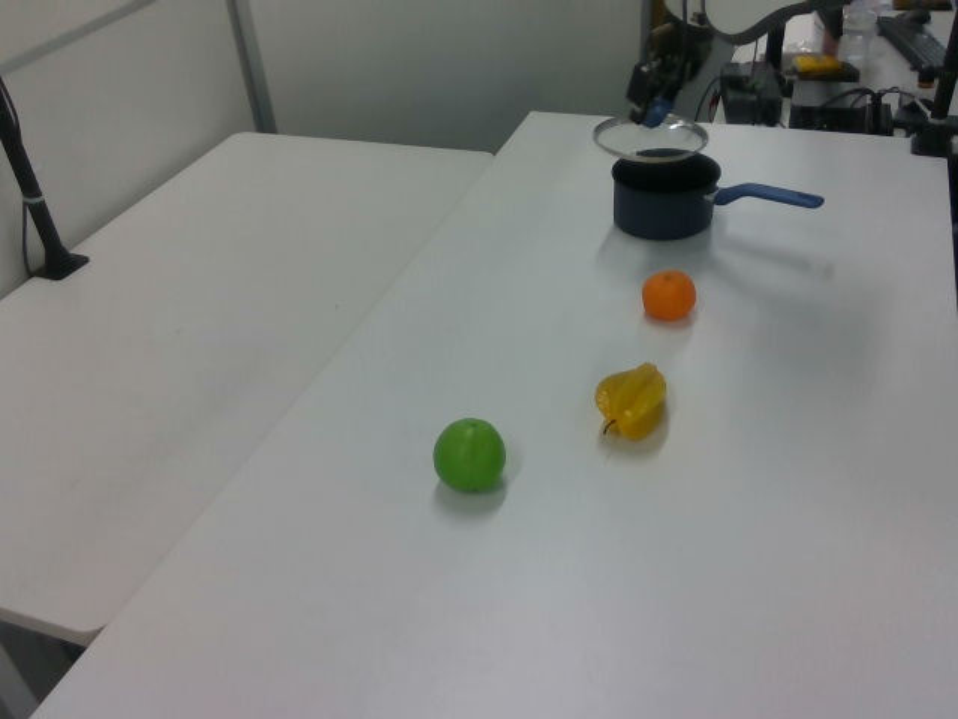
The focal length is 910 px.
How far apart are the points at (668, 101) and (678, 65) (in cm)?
8.8
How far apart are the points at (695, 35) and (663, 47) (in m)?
0.05
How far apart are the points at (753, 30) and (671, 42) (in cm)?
19.4
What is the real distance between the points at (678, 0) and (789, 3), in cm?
20.3
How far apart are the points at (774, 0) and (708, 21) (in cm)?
8.4
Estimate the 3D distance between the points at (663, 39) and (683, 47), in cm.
2.9
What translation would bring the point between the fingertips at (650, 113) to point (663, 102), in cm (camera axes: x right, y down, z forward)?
2.2, -1.9, 1.1
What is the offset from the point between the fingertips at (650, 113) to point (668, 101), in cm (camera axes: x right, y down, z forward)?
2.7, -1.9, 0.4
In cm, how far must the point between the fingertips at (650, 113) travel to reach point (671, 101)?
3.6
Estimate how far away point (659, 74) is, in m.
1.26
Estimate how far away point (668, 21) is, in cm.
121.0
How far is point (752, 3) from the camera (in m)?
1.02
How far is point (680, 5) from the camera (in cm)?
117.5
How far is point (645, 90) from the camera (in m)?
1.26
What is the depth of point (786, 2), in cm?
100.3
